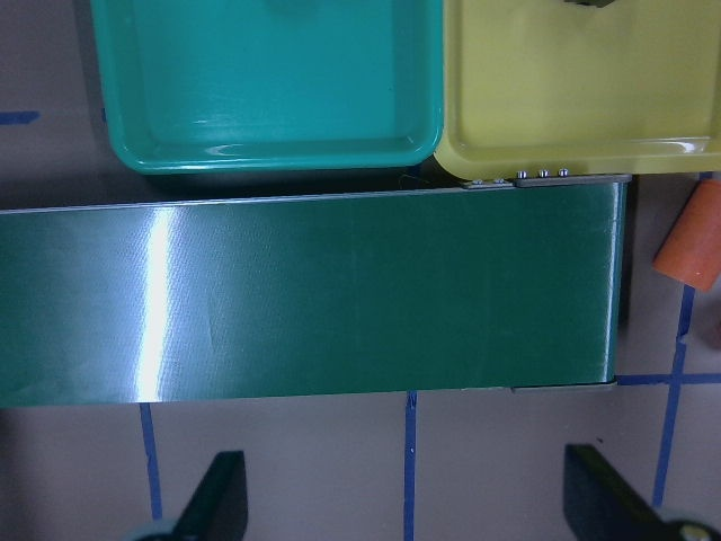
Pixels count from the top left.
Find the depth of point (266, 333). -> 38.7 cm.
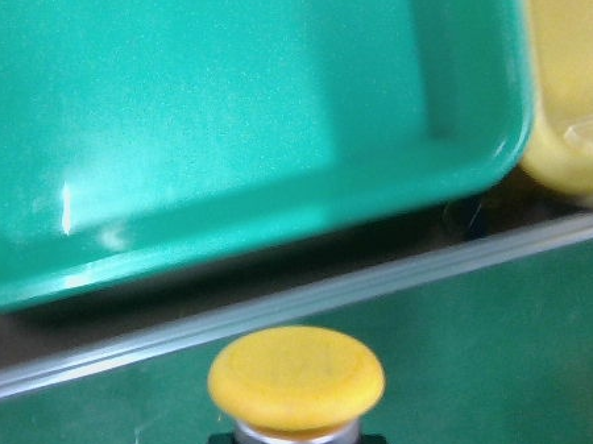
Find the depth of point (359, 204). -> 24.8 cm.
